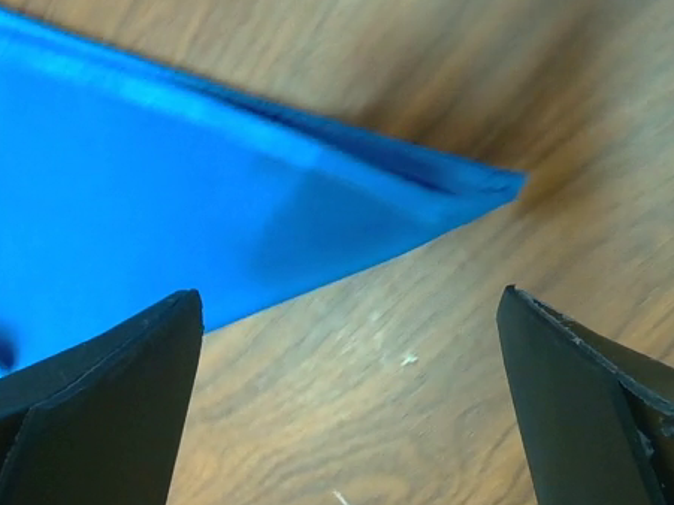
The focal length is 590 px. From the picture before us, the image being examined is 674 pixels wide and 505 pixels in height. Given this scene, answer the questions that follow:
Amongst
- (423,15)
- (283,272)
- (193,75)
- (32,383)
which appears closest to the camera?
(32,383)

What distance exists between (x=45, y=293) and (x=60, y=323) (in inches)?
0.52

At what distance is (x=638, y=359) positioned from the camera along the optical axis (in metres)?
0.096

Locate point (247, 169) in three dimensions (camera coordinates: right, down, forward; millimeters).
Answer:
(-28, -26, 182)

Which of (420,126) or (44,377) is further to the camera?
(420,126)

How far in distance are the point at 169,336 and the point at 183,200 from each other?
0.252 feet

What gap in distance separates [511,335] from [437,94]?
68mm

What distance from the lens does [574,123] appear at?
154 millimetres

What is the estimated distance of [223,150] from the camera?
7.12 inches

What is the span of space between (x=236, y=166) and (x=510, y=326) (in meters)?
0.095

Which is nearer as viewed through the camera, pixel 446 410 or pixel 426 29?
pixel 426 29

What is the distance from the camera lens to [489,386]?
0.198m

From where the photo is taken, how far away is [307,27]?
160 millimetres

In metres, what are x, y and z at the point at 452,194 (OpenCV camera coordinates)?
(0.032, -0.016, 0.162)

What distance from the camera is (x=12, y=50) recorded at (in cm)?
18.4

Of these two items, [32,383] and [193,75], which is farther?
[193,75]

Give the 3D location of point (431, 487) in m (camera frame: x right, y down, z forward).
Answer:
(0.036, 0.090, 0.226)

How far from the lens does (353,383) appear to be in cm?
21.2

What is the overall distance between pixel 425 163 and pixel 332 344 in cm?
7.5

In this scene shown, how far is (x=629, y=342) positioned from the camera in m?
0.178

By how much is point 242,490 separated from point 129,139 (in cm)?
15.4

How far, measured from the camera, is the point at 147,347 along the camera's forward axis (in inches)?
4.43

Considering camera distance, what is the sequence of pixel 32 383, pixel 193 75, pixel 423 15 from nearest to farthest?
pixel 32 383
pixel 423 15
pixel 193 75
